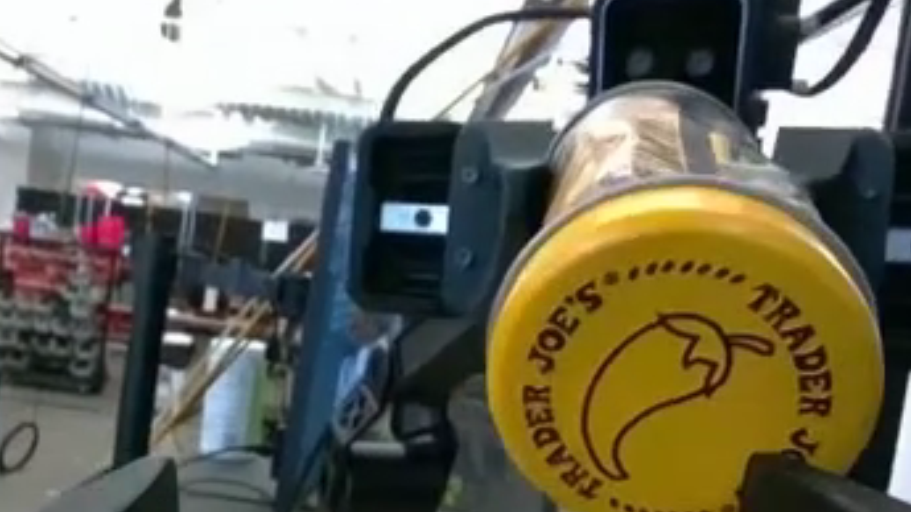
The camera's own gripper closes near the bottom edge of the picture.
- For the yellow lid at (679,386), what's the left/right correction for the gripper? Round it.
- 1 inch right
